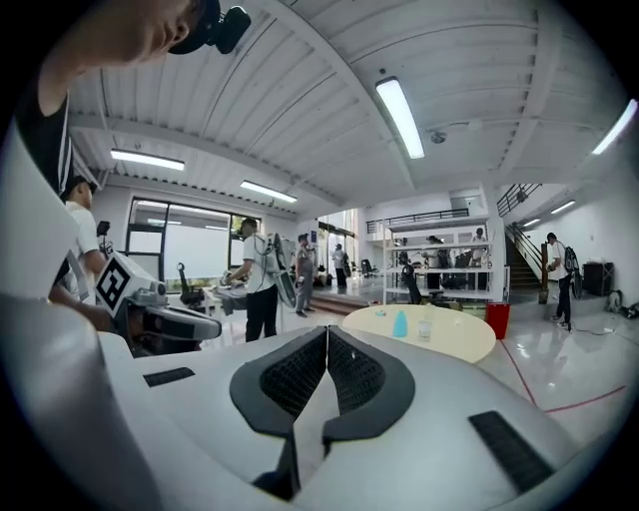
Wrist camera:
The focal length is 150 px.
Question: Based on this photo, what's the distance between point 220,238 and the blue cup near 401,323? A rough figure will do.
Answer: 458 cm

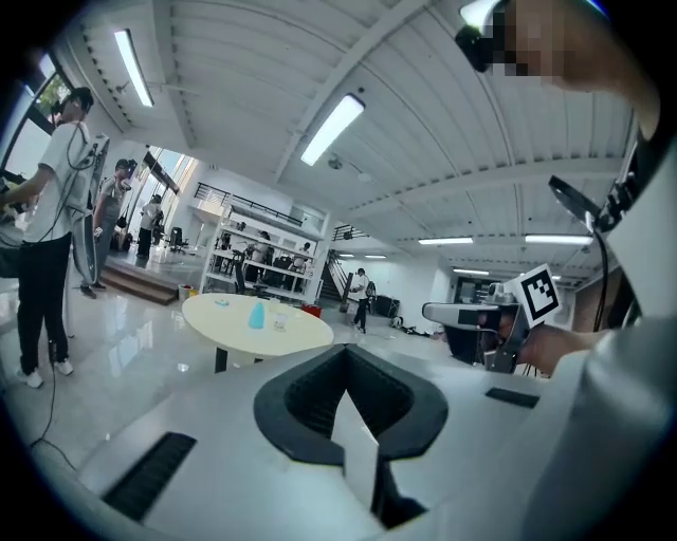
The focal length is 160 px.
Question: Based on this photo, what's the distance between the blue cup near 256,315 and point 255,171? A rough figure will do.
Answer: 323 cm

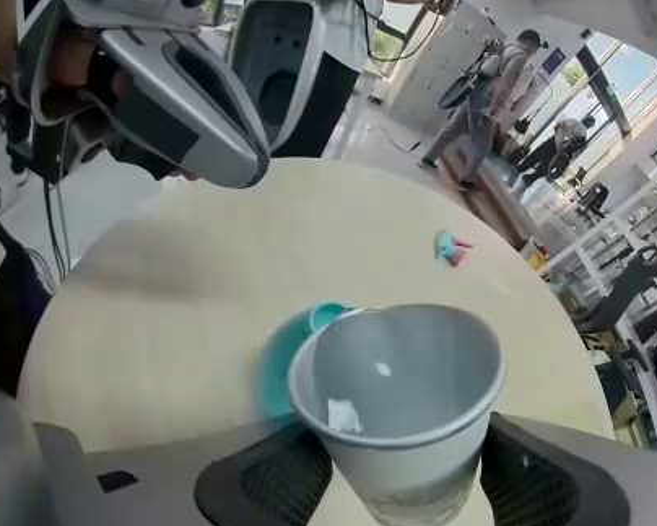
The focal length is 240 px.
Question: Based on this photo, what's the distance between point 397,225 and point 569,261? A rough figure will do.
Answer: 235 cm

